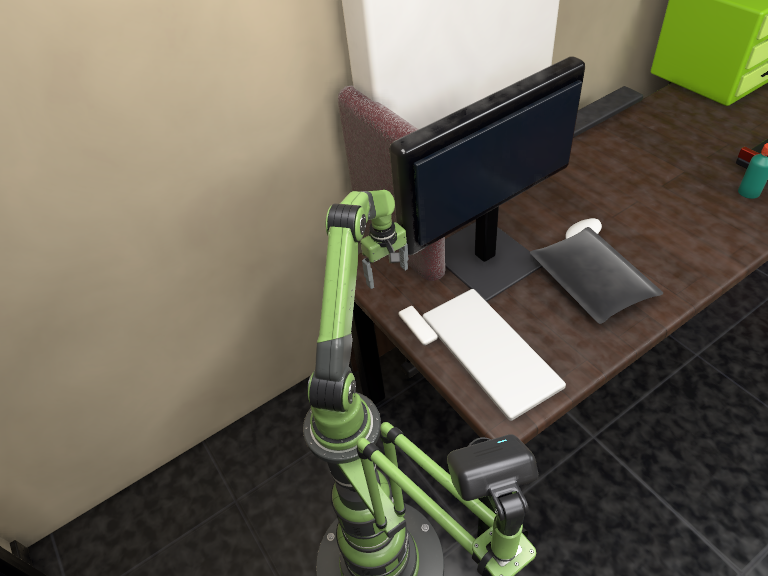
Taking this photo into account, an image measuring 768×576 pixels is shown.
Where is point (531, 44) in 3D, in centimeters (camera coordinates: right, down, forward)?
(45.9, -75.7, 186.6)

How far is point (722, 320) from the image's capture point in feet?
8.334

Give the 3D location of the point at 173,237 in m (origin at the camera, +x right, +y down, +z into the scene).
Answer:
(-0.608, -0.146, 1.733)

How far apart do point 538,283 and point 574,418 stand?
0.779 meters

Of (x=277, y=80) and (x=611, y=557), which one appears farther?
(x=611, y=557)

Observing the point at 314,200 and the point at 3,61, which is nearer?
the point at 3,61

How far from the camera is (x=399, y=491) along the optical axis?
1093 millimetres

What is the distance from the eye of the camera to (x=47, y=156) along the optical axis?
1402 millimetres

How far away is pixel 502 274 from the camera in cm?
179.6

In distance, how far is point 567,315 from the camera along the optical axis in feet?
5.533

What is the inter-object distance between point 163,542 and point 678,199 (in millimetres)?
2112

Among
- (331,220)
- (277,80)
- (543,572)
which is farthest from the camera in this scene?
(543,572)

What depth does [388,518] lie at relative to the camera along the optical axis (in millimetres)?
1177

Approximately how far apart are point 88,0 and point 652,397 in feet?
7.304

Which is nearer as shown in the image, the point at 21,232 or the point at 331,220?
the point at 331,220

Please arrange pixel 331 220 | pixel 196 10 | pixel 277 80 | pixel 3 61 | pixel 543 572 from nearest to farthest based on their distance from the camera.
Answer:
pixel 331 220
pixel 3 61
pixel 196 10
pixel 277 80
pixel 543 572

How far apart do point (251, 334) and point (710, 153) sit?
68.87 inches

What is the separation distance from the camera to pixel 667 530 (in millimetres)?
1993

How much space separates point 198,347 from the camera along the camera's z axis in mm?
2049

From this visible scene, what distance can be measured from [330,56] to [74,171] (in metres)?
0.741

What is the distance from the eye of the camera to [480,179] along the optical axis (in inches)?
60.69

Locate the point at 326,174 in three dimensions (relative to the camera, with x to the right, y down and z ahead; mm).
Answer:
(-185, -365, 1930)

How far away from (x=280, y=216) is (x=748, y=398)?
1876 millimetres
